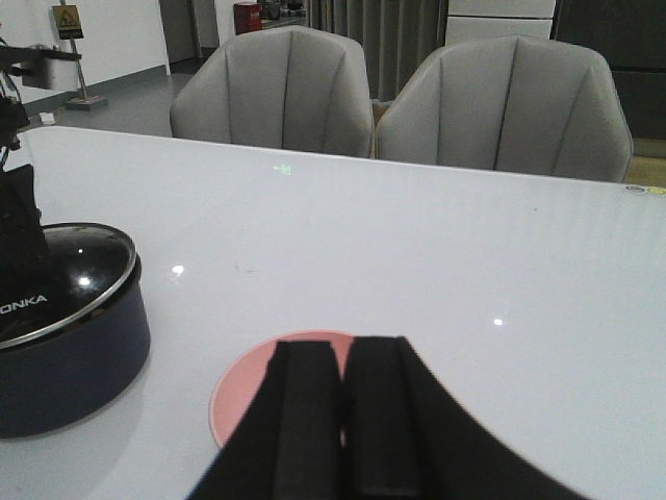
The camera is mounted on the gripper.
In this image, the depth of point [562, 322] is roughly 500 millimeters.
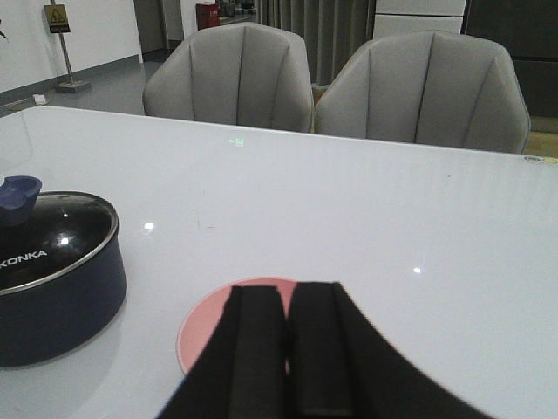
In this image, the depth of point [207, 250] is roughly 540 millimeters.
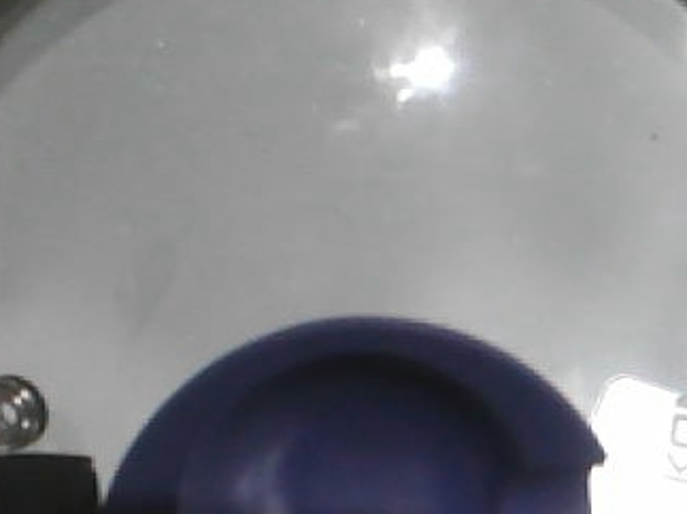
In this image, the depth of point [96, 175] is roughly 167 millimeters.
